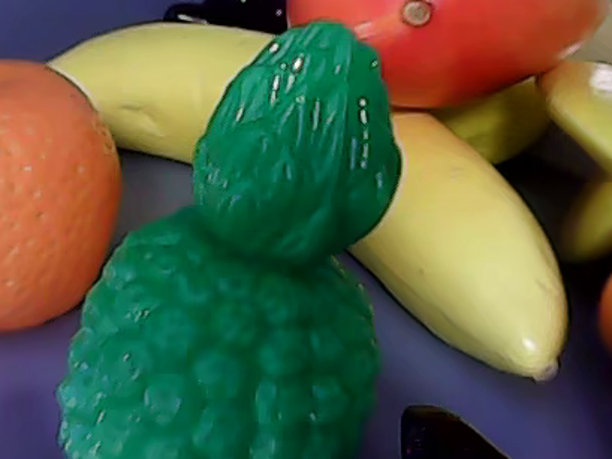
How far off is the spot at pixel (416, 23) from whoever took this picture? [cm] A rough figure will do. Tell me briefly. 18cm or so.
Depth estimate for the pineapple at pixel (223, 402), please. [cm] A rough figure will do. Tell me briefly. I'd say 11cm.
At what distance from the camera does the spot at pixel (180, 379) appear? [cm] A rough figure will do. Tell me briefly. Close to 12cm.
